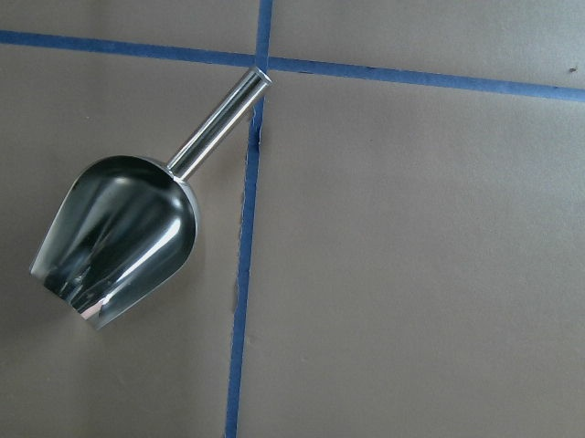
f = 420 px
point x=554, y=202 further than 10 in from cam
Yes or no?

yes

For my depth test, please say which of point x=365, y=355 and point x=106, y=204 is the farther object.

It's point x=365, y=355.

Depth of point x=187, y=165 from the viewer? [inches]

Depth: 11.8 in.

